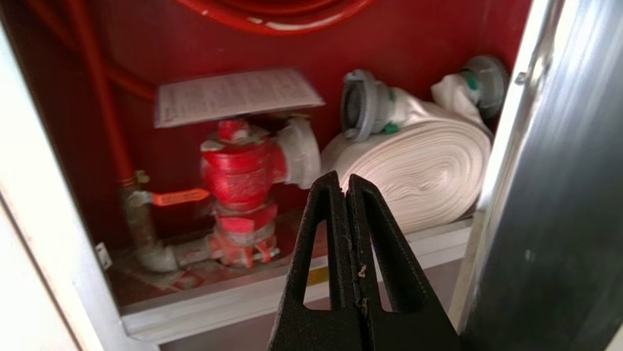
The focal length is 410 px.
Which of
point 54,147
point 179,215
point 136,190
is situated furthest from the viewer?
point 179,215

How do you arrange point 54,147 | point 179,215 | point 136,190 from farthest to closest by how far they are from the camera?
1. point 179,215
2. point 136,190
3. point 54,147

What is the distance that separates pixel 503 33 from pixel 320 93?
0.316 meters

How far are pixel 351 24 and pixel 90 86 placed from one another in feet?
1.267

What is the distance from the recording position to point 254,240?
0.657 metres

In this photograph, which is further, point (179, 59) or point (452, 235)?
point (452, 235)

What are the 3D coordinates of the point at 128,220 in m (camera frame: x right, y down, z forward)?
(-0.262, 0.065, 0.595)

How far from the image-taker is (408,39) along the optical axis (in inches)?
27.95

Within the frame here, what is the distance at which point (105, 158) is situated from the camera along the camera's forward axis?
623mm

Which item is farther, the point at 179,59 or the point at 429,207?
the point at 429,207

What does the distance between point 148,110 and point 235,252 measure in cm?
25.3

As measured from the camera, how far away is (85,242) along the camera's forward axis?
497 mm

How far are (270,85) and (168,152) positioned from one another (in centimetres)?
21.0

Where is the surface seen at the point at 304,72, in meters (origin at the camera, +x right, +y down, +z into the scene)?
(-0.010, -0.163, 0.676)

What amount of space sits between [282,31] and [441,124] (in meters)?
0.301

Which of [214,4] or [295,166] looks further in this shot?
[295,166]

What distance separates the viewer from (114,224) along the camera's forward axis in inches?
26.90

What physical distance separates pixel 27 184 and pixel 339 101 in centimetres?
47.0

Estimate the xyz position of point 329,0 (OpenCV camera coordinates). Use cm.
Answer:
(2.4, -22.3, 54.3)

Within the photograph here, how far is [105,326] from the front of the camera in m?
0.576

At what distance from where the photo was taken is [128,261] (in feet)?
2.226

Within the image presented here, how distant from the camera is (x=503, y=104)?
2.302 ft

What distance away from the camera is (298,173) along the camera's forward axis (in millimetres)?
630
